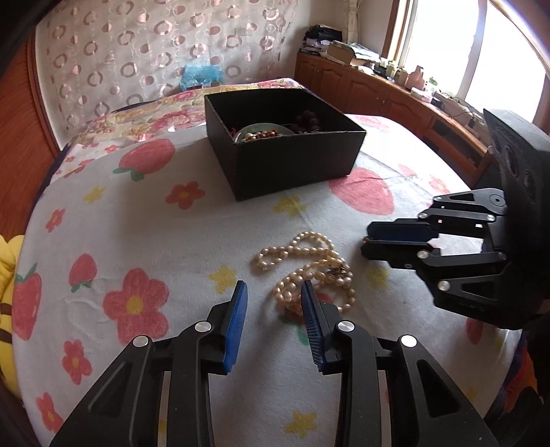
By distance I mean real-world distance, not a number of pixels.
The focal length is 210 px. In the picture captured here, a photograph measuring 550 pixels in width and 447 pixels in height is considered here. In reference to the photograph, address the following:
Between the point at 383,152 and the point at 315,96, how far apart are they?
12.9 centimetres

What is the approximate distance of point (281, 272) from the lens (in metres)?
0.142

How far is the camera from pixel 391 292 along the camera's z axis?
0.457 ft

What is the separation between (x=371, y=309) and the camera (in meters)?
0.131

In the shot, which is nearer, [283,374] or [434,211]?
[283,374]

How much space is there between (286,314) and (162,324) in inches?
3.12

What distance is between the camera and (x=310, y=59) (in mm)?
1490

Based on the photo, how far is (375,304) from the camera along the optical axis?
13.3cm

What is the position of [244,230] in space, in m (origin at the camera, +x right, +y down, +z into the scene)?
(-0.023, -0.002, 0.159)

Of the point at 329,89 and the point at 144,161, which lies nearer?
the point at 144,161

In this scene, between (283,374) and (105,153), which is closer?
(283,374)

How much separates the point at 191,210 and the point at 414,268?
17.6cm

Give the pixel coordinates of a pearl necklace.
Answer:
(309, 268)

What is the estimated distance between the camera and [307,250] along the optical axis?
0.152 metres

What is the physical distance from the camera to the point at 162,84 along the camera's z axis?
4.334 feet

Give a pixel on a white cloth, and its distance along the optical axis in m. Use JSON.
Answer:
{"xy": [138, 220], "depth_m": 0.154}

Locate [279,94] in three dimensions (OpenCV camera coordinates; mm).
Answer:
(6, -174, 224)

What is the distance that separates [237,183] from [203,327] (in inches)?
4.45

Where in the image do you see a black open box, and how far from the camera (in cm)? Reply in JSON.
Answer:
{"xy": [282, 144], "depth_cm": 14.5}

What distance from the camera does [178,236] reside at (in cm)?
15.0
